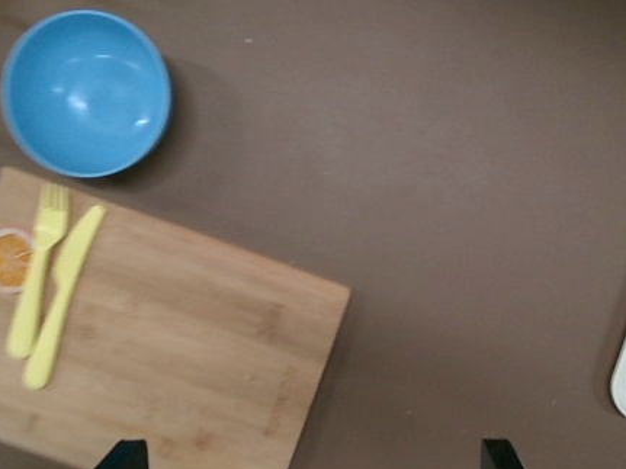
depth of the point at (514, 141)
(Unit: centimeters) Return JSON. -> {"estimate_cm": 50}
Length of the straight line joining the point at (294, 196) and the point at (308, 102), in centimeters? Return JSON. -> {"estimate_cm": 9}
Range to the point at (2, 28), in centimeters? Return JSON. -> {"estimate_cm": 52}
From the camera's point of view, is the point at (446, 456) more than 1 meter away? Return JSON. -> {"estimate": false}
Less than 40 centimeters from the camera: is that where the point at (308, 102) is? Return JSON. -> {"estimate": false}
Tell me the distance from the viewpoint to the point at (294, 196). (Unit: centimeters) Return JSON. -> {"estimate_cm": 51}
